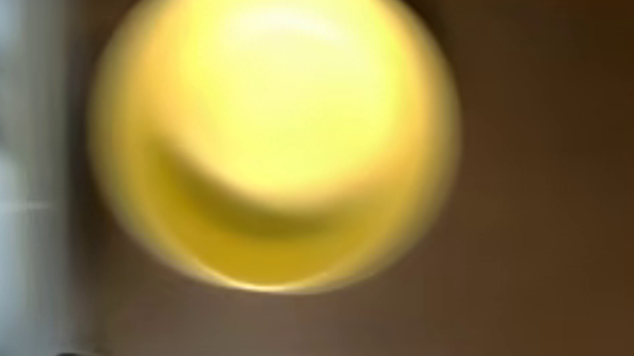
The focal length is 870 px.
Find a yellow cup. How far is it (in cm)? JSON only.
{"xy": [274, 97], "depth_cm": 35.4}
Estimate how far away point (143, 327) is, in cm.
34.9
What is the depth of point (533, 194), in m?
0.352
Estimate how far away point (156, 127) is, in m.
0.351
